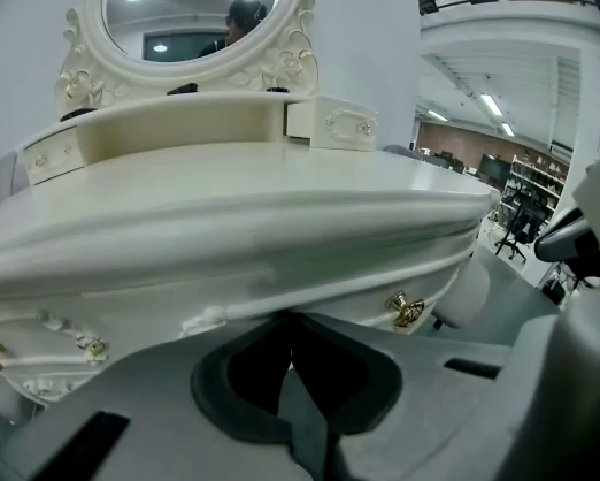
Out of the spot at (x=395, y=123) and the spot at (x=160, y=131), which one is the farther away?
spot at (x=395, y=123)

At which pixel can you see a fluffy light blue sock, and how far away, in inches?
No fluffy light blue sock in this image.

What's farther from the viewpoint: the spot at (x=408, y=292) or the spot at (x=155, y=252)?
spot at (x=408, y=292)

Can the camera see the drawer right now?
Yes.

